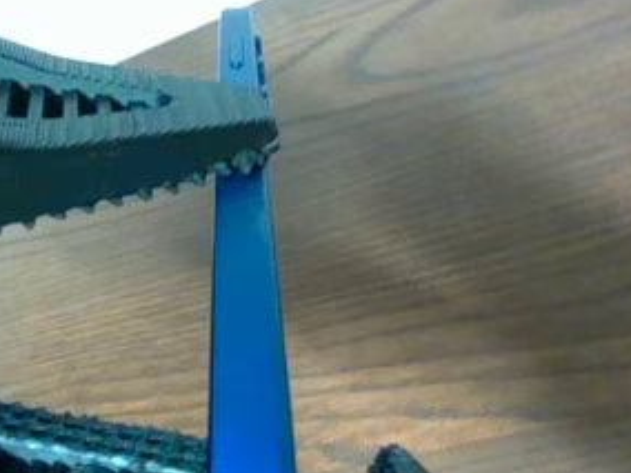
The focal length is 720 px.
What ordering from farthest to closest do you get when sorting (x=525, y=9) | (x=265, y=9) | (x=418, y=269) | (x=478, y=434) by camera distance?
(x=265, y=9) → (x=525, y=9) → (x=418, y=269) → (x=478, y=434)

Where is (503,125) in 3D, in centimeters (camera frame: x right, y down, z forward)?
(10.0, -6.0, 41.1)

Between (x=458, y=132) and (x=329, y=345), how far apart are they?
0.463 ft

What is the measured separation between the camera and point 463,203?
395mm

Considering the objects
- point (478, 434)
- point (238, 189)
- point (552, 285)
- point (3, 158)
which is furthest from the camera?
point (552, 285)

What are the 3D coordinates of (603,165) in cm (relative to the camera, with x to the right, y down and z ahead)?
(14.0, -3.5, 37.9)

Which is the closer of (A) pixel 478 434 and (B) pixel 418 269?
(A) pixel 478 434

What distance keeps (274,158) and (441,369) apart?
6.96 inches

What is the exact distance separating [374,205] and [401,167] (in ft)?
0.089

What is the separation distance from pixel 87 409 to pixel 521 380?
24.2 cm

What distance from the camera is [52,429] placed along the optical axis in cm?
15.3

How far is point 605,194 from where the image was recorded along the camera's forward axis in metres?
0.370

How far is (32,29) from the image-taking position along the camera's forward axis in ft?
1.710

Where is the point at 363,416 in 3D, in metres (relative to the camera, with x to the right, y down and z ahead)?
(0.022, 0.088, 0.354)

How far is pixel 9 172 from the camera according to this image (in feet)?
0.290

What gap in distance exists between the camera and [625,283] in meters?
0.345

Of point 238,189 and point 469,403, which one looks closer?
point 238,189

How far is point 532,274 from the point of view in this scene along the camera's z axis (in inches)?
14.25

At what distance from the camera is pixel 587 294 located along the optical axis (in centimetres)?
34.8

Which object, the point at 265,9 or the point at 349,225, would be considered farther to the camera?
the point at 265,9

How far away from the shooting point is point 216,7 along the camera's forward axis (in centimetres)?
53.4

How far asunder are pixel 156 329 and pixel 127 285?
0.140 ft

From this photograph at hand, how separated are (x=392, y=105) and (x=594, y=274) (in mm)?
158
